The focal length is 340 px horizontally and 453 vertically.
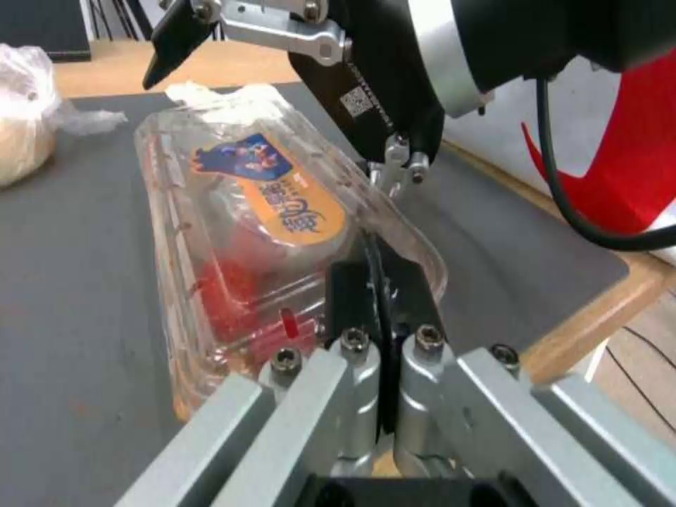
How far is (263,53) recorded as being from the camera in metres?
0.598

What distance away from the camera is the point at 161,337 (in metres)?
0.155

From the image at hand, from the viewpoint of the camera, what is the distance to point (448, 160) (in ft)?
1.031

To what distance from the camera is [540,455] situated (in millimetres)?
63

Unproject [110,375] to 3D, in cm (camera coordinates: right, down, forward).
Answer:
(-9.2, 3.7, 13.9)

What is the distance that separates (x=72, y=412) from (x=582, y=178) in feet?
0.986

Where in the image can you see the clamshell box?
(253, 232)

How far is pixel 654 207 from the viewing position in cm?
21.1

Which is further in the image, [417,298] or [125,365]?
[125,365]

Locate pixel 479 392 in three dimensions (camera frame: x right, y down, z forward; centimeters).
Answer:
(3.2, 2.3, 7.7)

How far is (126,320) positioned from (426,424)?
0.139 m

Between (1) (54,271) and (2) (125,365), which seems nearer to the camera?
(2) (125,365)

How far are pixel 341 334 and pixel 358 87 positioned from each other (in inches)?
3.38

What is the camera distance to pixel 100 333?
152mm

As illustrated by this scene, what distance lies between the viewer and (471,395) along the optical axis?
0.080 meters

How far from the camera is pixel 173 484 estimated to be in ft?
0.203

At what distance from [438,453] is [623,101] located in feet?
0.691

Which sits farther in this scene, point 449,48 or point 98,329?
point 98,329
